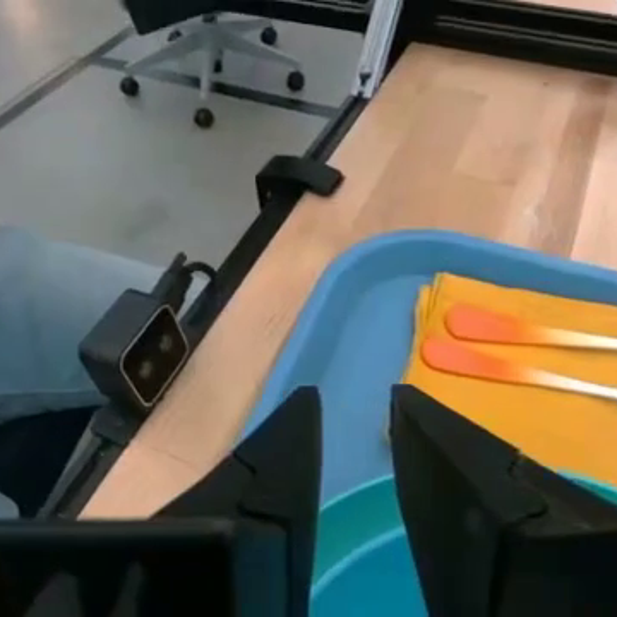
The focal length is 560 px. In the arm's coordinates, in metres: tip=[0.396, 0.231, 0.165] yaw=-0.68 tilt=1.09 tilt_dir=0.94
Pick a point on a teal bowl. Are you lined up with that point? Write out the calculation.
Teal bowl: pixel (362, 573)
Spot straight below the gripper: (355, 613)
Gap right in the picture ≈ 0.004 m
Gap up in the picture ≈ 0.013 m
Picture right, in the arm's axes = (cos(yaw), sin(yaw)) = (cos(-0.68), sin(-0.68)) = (0.778, -0.629)
Picture up, in the arm's axes = (-sin(yaw), cos(yaw)) = (0.629, 0.778)
Move = gap right × picture right + gap up × picture up = 0.004 × (0.778, -0.629) + 0.013 × (0.629, 0.778) = (0.011, 0.008) m
New position = tip + move = (0.396, 0.231) + (0.011, 0.008) = (0.407, 0.239) m
Distance to move = √(0.011² + 0.008²) = 0.014 m
Lined up (within 0.02 m)? 0.014 < 0.02, so yes
